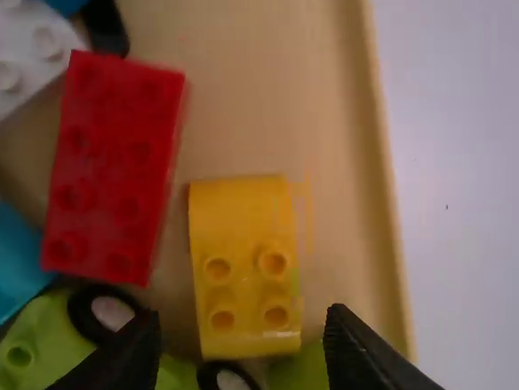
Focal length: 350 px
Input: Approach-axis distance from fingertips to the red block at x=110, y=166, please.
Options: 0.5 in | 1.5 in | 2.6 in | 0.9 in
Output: 0.9 in
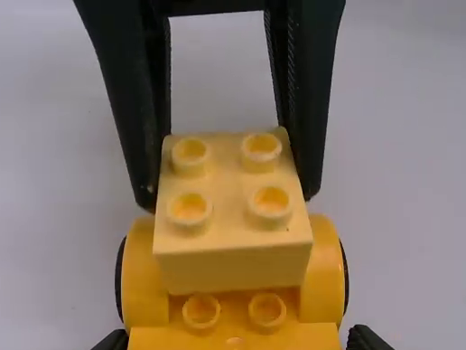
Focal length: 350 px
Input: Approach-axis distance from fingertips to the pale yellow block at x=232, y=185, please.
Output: 0.2 in
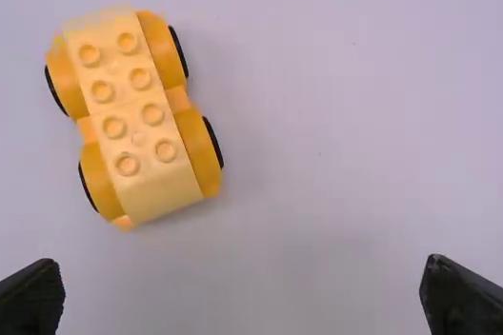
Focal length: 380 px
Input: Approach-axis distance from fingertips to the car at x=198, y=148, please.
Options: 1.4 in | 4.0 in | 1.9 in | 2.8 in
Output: 2.8 in
